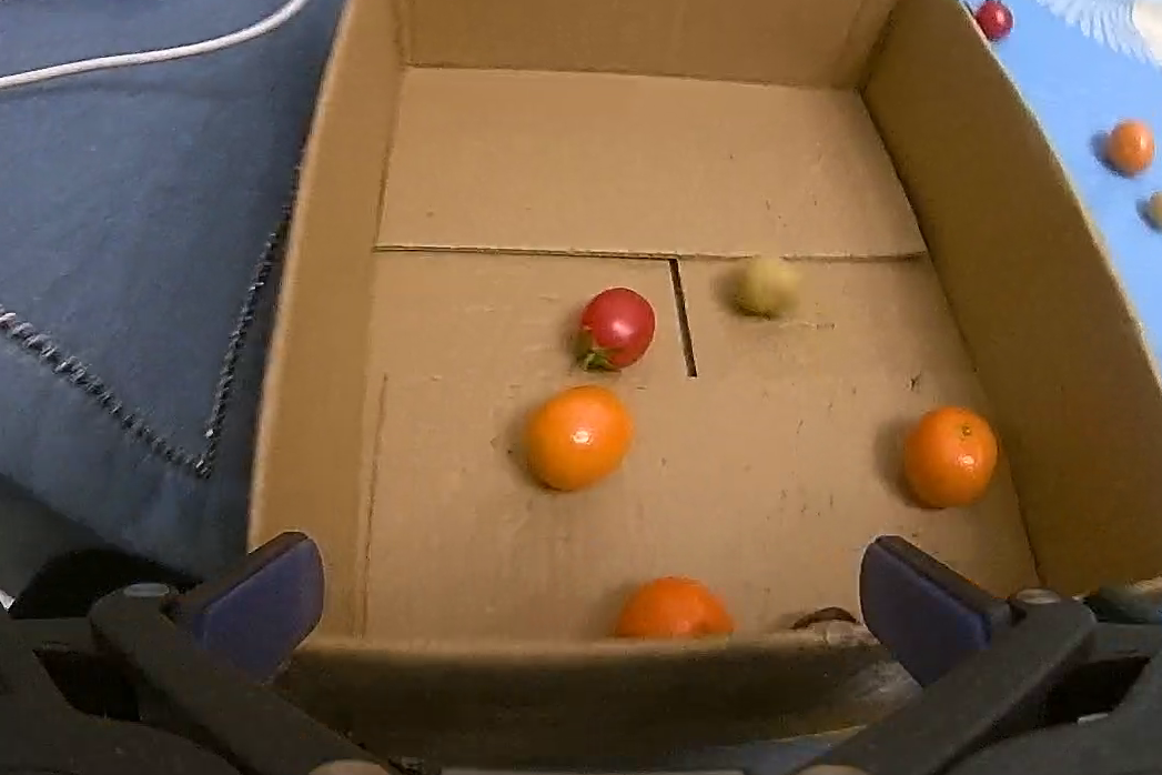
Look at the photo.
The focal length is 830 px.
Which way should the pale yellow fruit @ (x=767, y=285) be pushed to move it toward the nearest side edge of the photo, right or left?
right

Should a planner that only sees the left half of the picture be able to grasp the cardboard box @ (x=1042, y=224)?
no

